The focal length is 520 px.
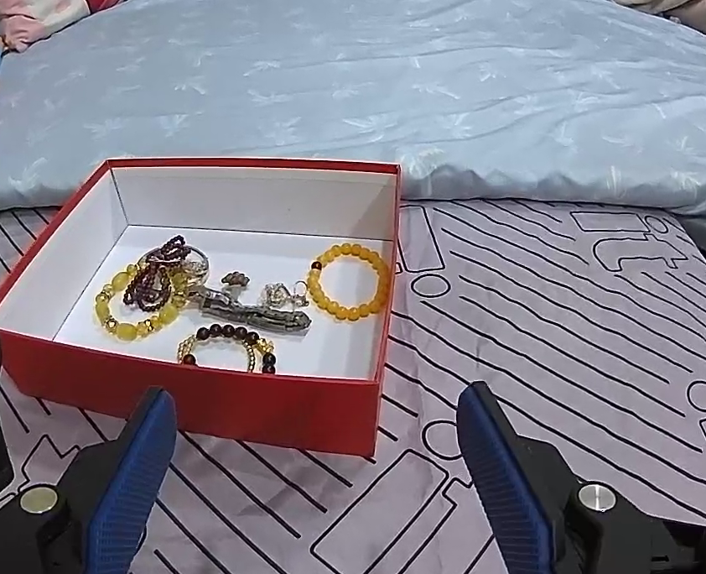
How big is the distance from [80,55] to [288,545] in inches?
28.41

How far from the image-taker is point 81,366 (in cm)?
23.7

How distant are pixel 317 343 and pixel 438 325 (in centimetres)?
7.7

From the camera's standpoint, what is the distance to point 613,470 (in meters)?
0.248

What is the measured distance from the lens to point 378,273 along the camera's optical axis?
359mm

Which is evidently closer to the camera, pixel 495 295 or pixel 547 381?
pixel 547 381

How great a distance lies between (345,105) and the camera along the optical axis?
482 millimetres

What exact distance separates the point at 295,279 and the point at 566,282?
0.194 metres

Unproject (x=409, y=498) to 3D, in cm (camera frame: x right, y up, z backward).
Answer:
(2.9, -10.5, -24.4)

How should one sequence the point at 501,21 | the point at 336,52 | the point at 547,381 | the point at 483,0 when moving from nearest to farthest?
the point at 547,381 < the point at 336,52 < the point at 501,21 < the point at 483,0

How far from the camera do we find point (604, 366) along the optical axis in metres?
0.299

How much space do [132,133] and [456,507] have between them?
42.2 cm

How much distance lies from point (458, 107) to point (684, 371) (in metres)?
0.319

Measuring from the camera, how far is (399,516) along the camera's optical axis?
23.8cm

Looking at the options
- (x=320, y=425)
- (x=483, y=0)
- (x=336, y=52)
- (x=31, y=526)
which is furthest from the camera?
(x=483, y=0)

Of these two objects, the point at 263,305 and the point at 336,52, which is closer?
the point at 263,305

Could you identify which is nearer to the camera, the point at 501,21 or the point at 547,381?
the point at 547,381

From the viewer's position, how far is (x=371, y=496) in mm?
245

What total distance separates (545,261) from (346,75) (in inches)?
12.12

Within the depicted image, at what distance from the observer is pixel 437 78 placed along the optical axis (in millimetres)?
539

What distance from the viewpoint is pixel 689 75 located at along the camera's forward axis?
0.651 meters

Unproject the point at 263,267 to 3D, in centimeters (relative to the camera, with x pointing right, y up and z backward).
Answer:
(-6.4, 1.4, -36.8)

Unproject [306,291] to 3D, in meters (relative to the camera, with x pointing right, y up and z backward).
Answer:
(-0.031, -0.003, -0.350)
